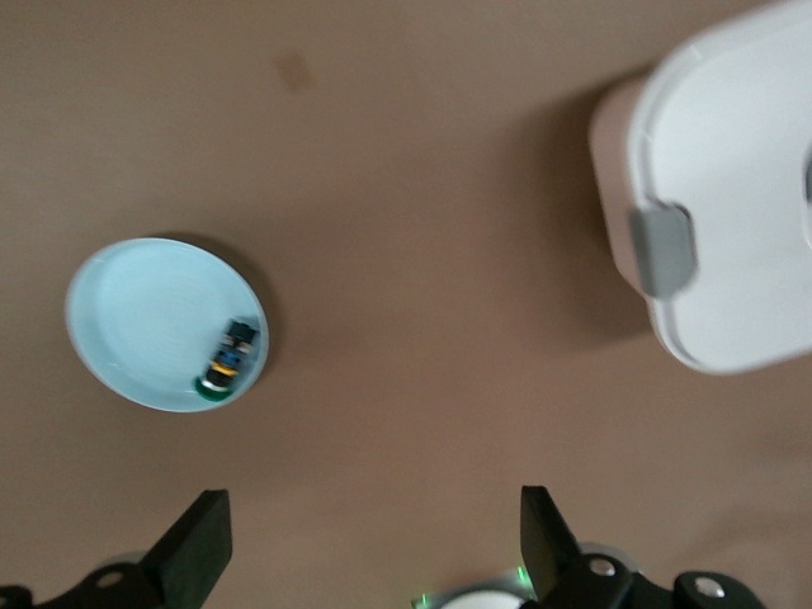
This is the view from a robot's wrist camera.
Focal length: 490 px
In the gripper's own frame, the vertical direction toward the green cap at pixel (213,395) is down.
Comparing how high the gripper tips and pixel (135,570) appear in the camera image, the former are higher.
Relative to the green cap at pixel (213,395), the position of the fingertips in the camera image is lower.
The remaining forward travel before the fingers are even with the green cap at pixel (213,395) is 32.1 centimetres.
